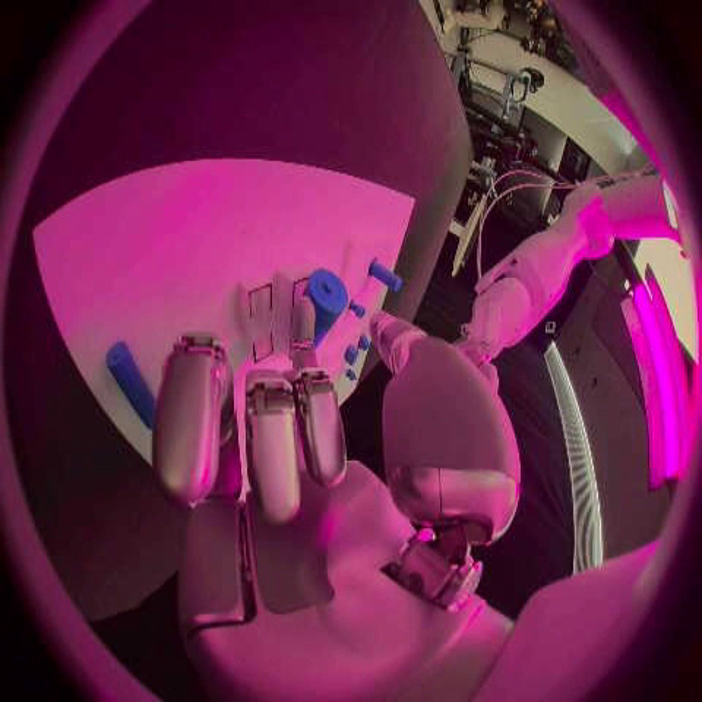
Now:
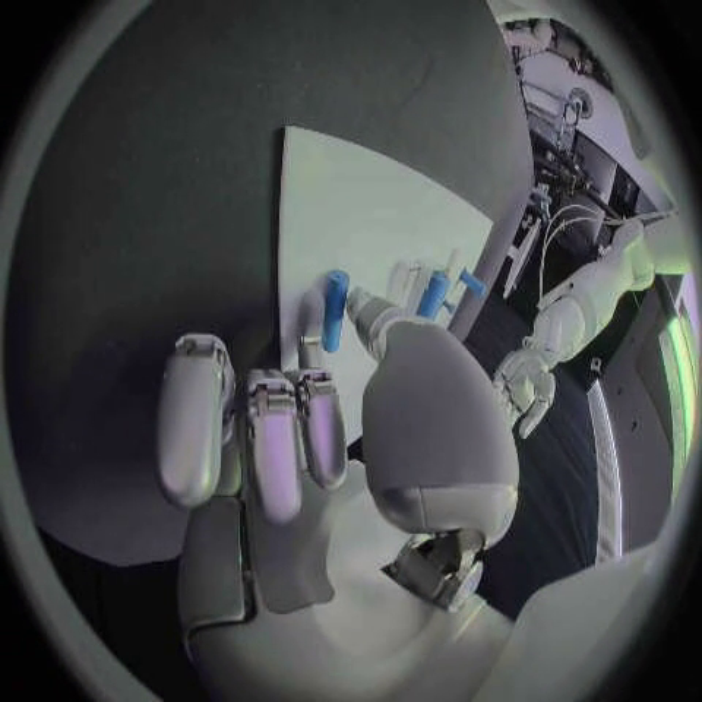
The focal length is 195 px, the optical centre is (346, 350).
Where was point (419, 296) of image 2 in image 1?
[288, 315]
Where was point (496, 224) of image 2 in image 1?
[423, 201]
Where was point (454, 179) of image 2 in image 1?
[322, 150]
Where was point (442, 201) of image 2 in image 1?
[304, 184]
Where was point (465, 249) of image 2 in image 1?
[373, 236]
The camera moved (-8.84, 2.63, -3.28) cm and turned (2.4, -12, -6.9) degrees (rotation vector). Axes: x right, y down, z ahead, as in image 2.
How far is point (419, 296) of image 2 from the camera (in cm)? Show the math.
In image 1: (288, 315)
Lens distortion: too large to triangulate
Depth ≈ 19.7 cm
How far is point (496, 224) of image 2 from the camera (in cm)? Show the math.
In image 1: (423, 201)
Lens distortion: too large to triangulate
Depth ≈ 30.7 cm
